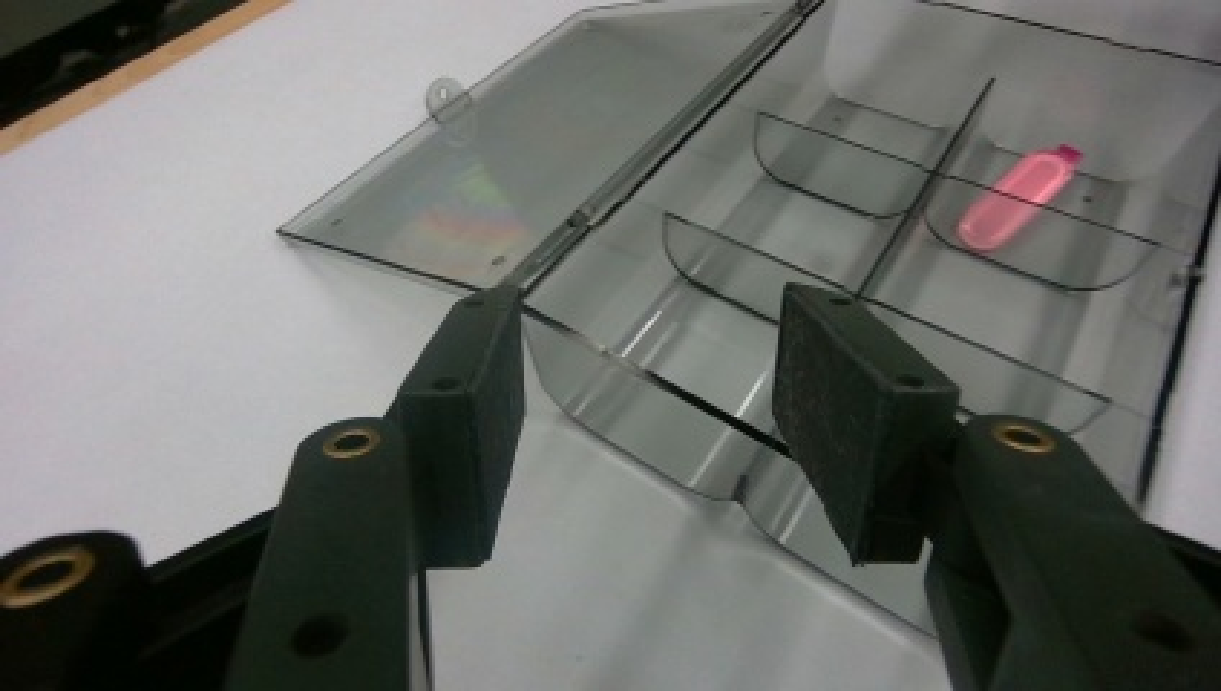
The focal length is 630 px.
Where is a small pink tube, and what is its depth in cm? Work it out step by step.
Position in the image: (1035, 179)
Opposite edges: (1003, 178), (1036, 210)
Size in the image = sqrt((1036 - 1003)^2 + (210 - 178)^2) = 46 px
Actual size ≈ 1.5 cm
Depth = focal length * actual size / size in the image = 630 * 1.5 / 46 = 20.5 cm
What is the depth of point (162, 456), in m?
0.176
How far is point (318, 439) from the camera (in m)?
0.074
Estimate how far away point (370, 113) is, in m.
0.273
